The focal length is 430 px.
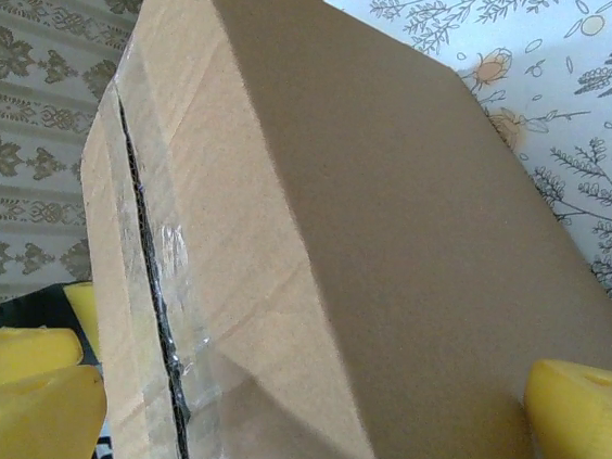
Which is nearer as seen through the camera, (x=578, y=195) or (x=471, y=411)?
(x=471, y=411)

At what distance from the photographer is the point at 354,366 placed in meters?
0.073

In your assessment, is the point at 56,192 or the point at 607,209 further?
the point at 56,192

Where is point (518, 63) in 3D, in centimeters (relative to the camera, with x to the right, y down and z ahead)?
(11.1, -8.7, 21.7)

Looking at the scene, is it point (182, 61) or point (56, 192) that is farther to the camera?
point (56, 192)

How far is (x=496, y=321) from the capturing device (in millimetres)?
110

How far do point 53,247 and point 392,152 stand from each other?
66.8 cm

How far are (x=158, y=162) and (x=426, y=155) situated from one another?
8.6 cm

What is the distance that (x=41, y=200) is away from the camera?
628 millimetres

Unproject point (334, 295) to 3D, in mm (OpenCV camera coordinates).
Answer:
(5, 12, 79)

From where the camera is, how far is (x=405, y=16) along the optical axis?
27.2cm

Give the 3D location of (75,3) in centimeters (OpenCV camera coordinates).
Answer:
(-34.2, -33.4, 61.9)

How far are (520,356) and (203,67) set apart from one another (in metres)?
0.112

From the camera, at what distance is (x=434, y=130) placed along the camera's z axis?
159 mm

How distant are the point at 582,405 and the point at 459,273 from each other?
4.1 centimetres

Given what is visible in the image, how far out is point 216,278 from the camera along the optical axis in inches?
4.05

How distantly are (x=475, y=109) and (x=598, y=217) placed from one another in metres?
0.078

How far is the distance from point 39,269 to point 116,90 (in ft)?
1.941

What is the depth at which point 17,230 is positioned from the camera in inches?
24.15

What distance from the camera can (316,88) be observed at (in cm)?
11.8

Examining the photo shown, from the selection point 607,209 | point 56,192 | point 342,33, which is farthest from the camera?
point 56,192

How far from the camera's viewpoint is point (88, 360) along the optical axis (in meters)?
0.292

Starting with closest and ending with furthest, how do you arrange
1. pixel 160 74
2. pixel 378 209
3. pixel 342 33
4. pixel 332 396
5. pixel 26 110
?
pixel 332 396
pixel 378 209
pixel 160 74
pixel 342 33
pixel 26 110
